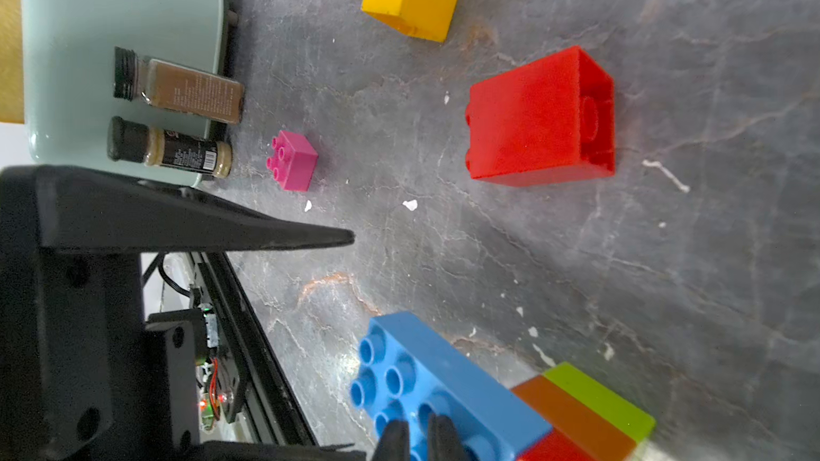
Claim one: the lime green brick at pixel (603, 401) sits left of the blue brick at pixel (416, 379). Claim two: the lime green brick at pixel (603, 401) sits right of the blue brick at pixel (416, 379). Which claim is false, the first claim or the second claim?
the first claim
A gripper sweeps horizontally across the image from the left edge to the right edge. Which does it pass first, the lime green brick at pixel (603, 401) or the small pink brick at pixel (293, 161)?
the small pink brick
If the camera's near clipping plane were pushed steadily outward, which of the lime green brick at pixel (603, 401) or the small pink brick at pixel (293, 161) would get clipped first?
the lime green brick
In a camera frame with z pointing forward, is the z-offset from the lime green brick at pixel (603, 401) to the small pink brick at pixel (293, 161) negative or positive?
positive
